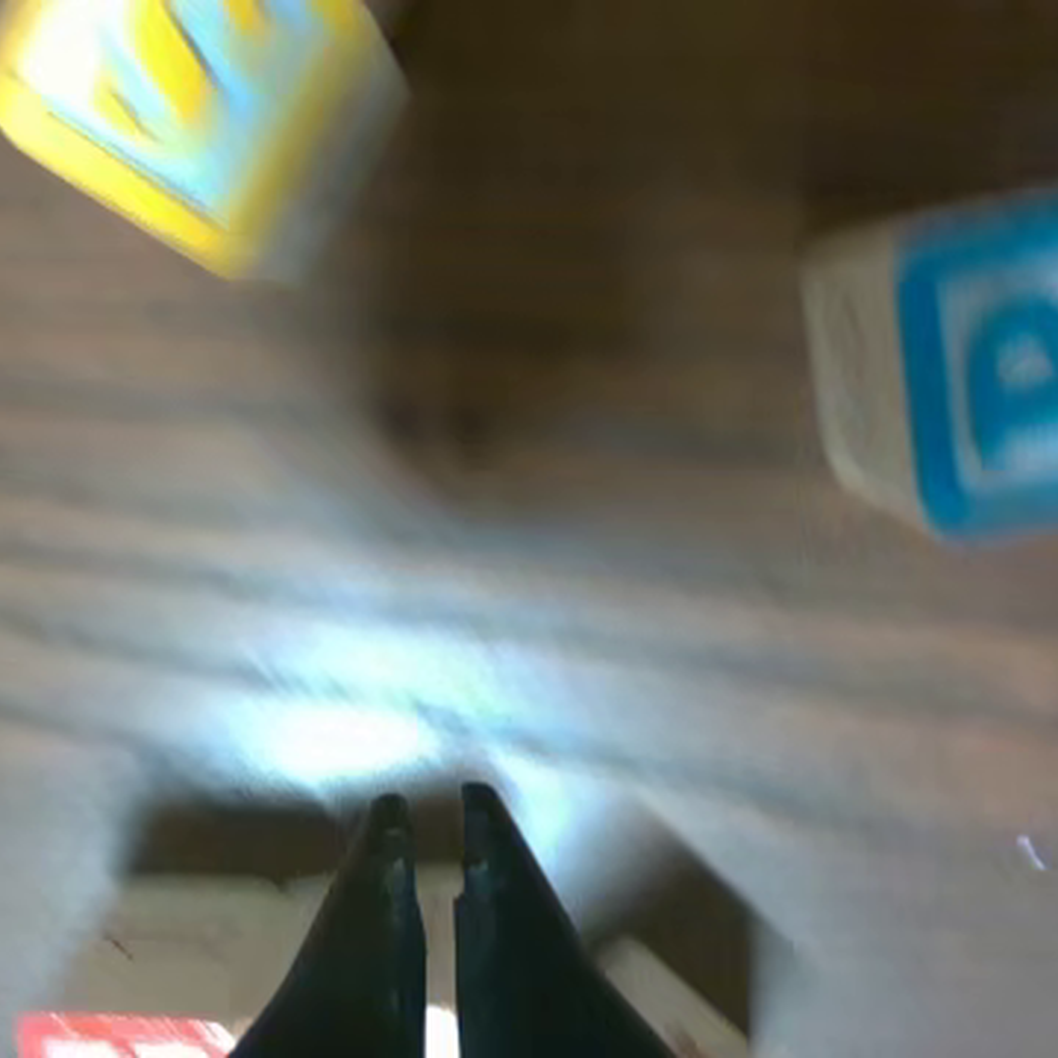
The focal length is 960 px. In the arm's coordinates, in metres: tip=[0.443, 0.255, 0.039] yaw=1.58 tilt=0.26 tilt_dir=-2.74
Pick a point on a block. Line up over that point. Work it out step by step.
Block: pixel (1021, 318)
Going straight down, the gripper lands at: (439, 706)
Offset right in the picture ≈ 0.058 m
Offset up in the picture ≈ 0.055 m
Picture right, in the arm's axes = (cos(yaw), sin(yaw)) = (cos(1.58), sin(1.58)) = (-0.009, 1.000)
Picture up, in the arm's axes = (-sin(yaw), cos(yaw)) = (-1.000, -0.009)
Move = offset right * picture right + offset up * picture up = 0.058 * (-0.009, 1.000) + 0.055 * (-1.000, -0.009) = (-0.056, 0.058) m
Goal = tip + move = (0.443, 0.255) + (-0.056, 0.058) = (0.387, 0.313) m
Length of the move = sqrt((-0.056)^2 + 0.058^2) = 0.081 m
Already lined up (within 0.02 m)? 0.081 >= 0.02, so no
